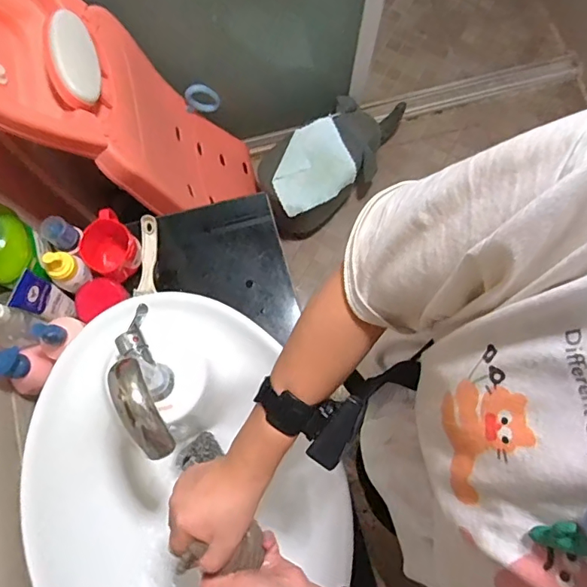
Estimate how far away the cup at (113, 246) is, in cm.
84.9
